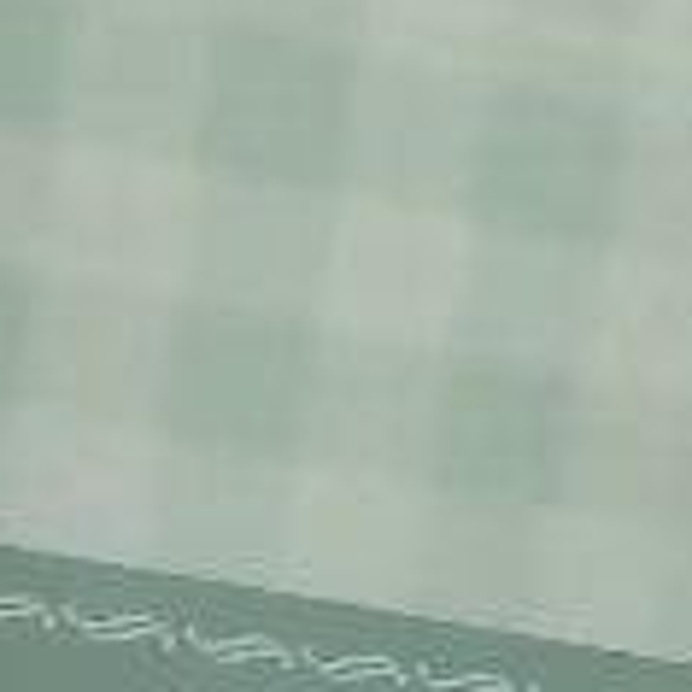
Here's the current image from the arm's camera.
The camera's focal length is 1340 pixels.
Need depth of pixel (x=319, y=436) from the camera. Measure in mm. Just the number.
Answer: 400
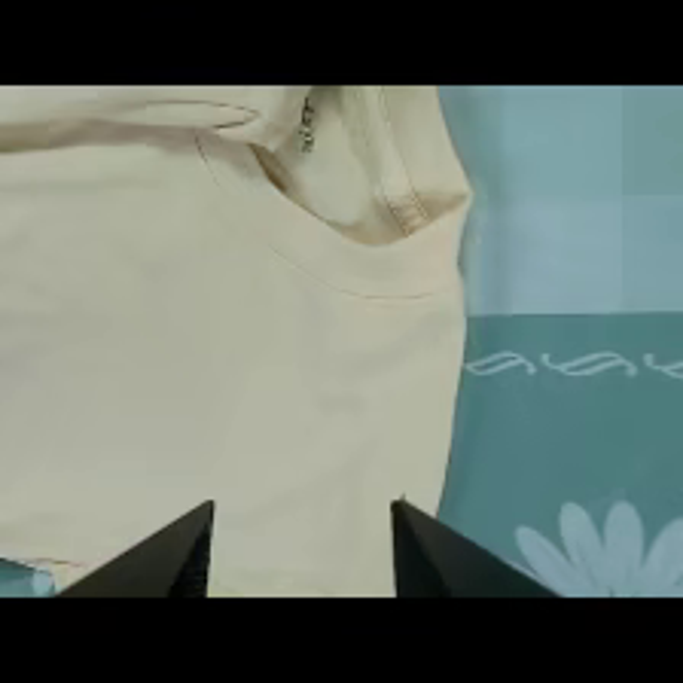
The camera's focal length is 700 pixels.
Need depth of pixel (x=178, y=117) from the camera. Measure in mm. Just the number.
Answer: 302
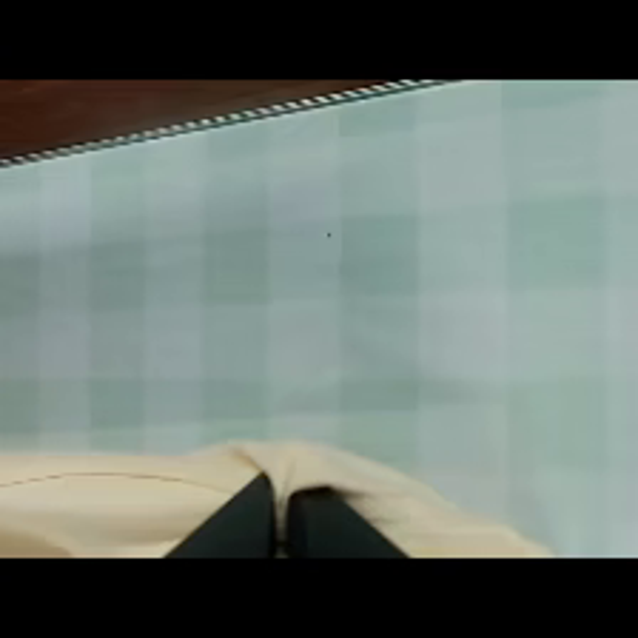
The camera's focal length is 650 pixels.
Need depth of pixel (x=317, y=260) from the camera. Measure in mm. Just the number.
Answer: 318
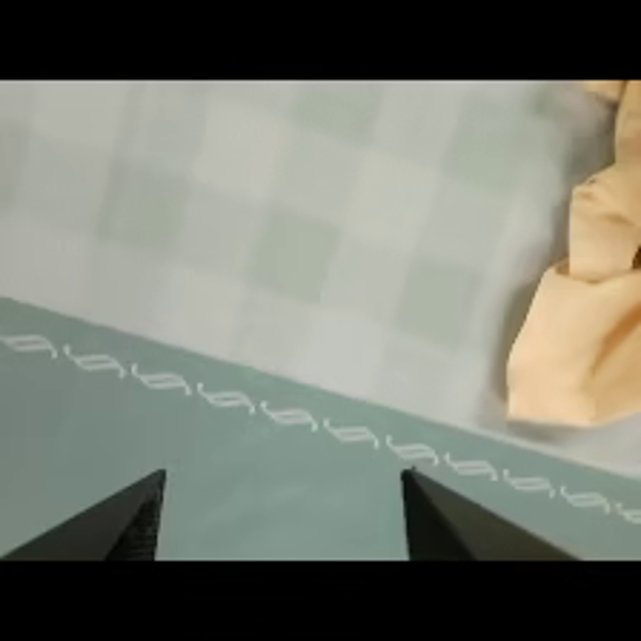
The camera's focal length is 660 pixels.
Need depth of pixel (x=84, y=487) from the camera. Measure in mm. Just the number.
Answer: 360
